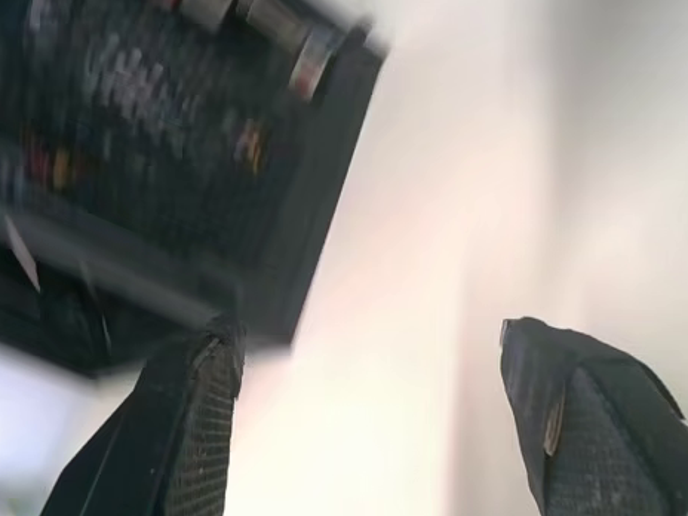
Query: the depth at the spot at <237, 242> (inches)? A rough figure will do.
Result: About 10 inches
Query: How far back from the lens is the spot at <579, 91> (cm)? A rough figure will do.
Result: About 18 centimeters
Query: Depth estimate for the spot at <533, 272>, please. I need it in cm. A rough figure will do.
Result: About 16 centimeters
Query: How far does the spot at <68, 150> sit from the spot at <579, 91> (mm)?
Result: About 179 millimeters
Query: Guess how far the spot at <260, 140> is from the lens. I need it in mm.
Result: About 273 millimeters
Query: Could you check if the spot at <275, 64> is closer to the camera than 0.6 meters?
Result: Yep
